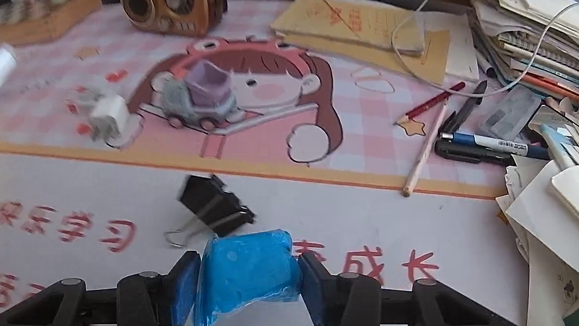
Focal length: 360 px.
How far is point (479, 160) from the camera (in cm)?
24.5
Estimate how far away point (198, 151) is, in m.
0.277
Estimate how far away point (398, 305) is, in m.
0.087
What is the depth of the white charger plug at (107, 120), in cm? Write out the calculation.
True span ≈ 4.2 cm
Edge pixels: (100, 139), (119, 94)
Span in pixels = √((119 - 100)² + (139 - 94)²) = 49 px
Depth = focal length × true span / span in pixels = 360 × 4.2 / 49 = 30.9 cm
